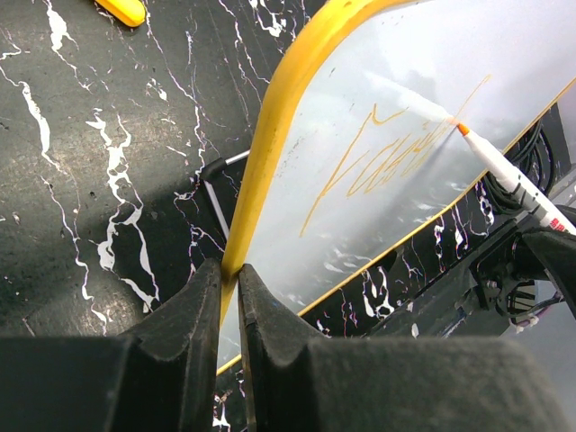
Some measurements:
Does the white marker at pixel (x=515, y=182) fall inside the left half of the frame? no
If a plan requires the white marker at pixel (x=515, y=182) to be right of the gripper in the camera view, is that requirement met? yes
